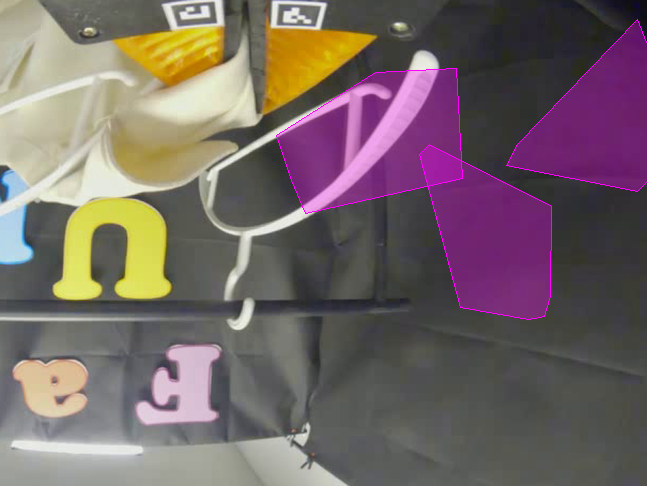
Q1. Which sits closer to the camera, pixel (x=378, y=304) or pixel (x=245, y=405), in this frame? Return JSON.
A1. {"result": "pixel (x=378, y=304)"}

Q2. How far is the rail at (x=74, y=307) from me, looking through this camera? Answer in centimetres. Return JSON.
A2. {"result_cm": 21.9}

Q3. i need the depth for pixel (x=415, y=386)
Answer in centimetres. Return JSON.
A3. {"result_cm": 90.0}

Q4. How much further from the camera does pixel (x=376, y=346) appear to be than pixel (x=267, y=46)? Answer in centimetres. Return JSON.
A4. {"result_cm": 93.6}

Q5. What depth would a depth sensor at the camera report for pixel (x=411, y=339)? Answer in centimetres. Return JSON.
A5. {"result_cm": 92.8}

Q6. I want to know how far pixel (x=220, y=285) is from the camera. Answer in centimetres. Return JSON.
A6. {"result_cm": 100.1}

